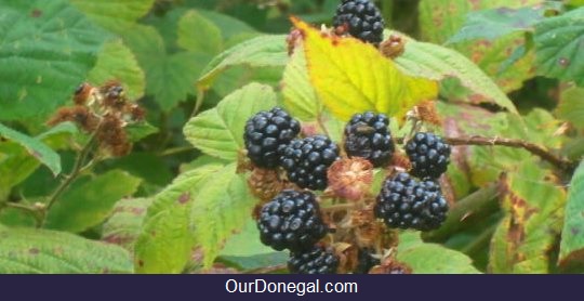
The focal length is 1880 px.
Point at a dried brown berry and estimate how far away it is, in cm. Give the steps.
Location: (76, 117)
Endpoints: (54, 115), (98, 120)
Size in pixels = √((98 - 54)² + (120 - 115)²) = 44 px
Physical size ≈ 1.6 cm
Depth = focal length × physical size / size in pixels = 1880 × 1.6 / 44 = 68.4 cm
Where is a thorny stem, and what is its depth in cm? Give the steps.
Location: (513, 144)
Endpoints: (398, 140), (575, 164)
Size in pixels = √((575 - 398)² + (164 - 140)²) = 179 px
Physical size ≈ 6.1 cm
Depth = focal length × physical size / size in pixels = 1880 × 6.1 / 179 = 64.1 cm
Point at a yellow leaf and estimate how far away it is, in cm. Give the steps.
Location: (359, 76)
Endpoints: (292, 21), (433, 99)
Size in pixels = √((433 - 292)² + (99 - 21)²) = 161 px
Physical size ≈ 4.8 cm
Depth = focal length × physical size / size in pixels = 1880 × 4.8 / 161 = 56.0 cm
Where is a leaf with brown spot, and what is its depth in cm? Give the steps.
Location: (527, 222)
Endpoints: (517, 272), (539, 166)
Size in pixels = √((539 - 517)² + (272 - 166)²) = 108 px
Physical size ≈ 3.7 cm
Depth = focal length × physical size / size in pixels = 1880 × 3.7 / 108 = 64.4 cm
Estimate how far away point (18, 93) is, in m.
0.635
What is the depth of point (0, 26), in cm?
64.0
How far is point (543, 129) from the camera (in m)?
0.724
